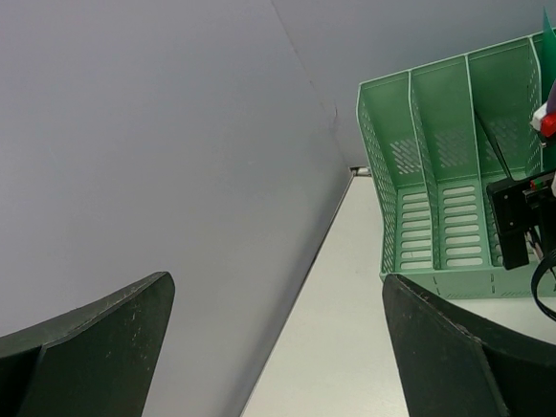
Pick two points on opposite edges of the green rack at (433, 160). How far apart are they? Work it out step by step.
Real span ~ 37.1 cm
Edge pixels: (465, 54), (472, 297)
Apparent span = sqrt((472 - 465)**2 + (297 - 54)**2) = 243 px
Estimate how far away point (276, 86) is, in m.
0.67
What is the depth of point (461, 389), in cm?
8.2
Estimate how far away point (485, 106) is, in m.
0.59
